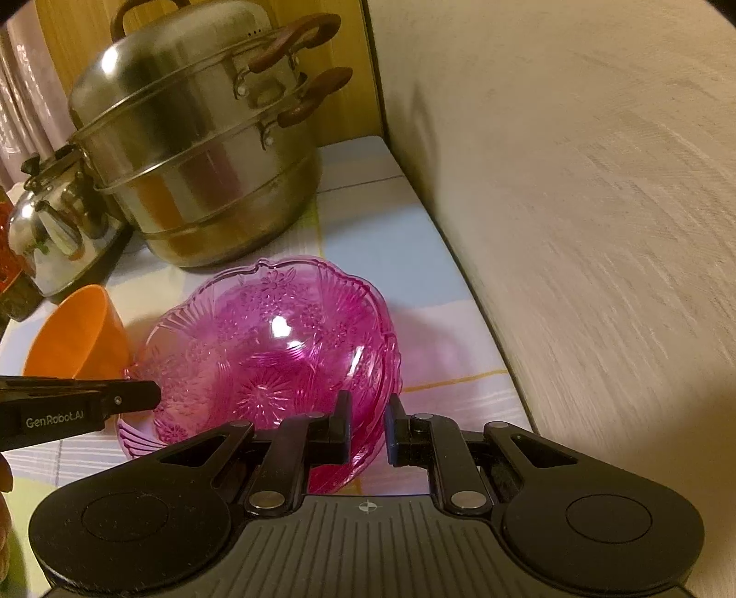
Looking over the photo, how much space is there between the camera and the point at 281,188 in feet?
1.146

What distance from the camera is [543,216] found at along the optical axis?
162mm

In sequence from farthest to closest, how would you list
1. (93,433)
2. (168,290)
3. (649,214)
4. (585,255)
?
(168,290) → (93,433) → (585,255) → (649,214)

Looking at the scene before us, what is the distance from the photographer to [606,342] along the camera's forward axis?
12.8cm

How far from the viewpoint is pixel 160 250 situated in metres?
0.361

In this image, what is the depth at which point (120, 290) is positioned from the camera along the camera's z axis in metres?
0.406

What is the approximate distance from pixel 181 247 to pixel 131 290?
132mm

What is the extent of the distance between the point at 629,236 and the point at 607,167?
0.093 ft

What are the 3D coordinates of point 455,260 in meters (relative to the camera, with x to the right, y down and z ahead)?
(0.095, -0.054, 0.344)

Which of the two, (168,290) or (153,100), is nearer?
(153,100)

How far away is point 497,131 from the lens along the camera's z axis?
0.599 feet

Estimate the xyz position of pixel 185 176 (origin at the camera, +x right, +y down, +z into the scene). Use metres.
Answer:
(-0.171, -0.132, 0.283)

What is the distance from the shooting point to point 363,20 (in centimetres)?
39.3

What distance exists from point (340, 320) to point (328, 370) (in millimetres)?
31

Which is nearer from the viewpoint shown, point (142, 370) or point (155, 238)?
point (142, 370)

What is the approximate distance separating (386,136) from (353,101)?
0.283 feet

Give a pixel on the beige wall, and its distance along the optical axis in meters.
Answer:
(574, 229), 0.137 meters

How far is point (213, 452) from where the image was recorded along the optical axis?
0.076 meters
